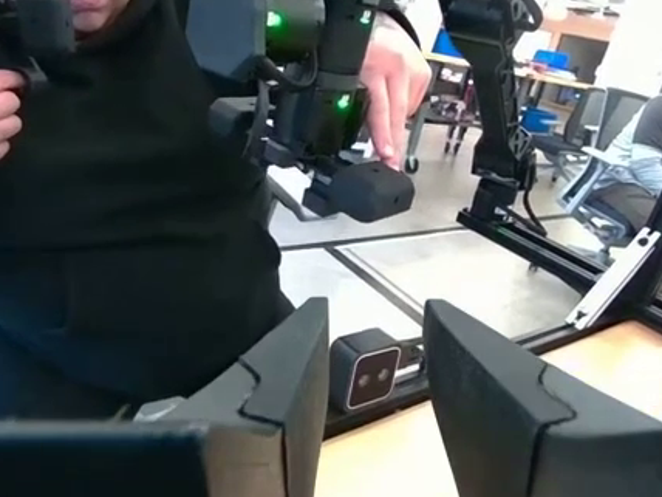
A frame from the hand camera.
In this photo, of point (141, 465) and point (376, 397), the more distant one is point (376, 397).
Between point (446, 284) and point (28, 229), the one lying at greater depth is point (446, 284).
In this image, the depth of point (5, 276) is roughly 416 millimeters.
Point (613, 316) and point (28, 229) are 617 millimeters apart.
